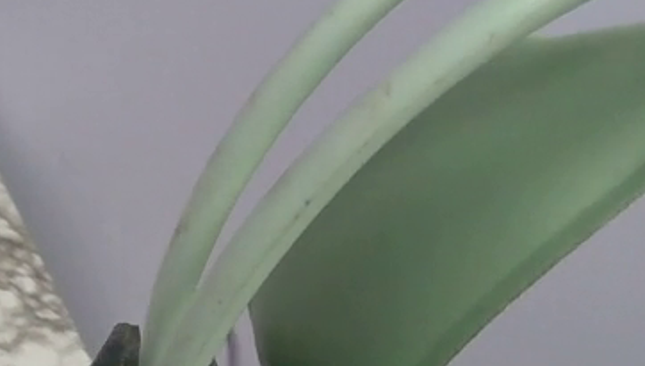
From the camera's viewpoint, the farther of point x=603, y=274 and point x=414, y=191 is point x=603, y=274.
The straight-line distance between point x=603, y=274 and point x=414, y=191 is 69.2 cm.
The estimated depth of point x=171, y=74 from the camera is 86.9 cm.
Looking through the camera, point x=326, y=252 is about 12.0 cm away.
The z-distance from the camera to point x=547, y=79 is 11.8 cm.
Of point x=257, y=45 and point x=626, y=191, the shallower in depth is point x=626, y=191.
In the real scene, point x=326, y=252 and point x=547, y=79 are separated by 4.0 cm, point to point.
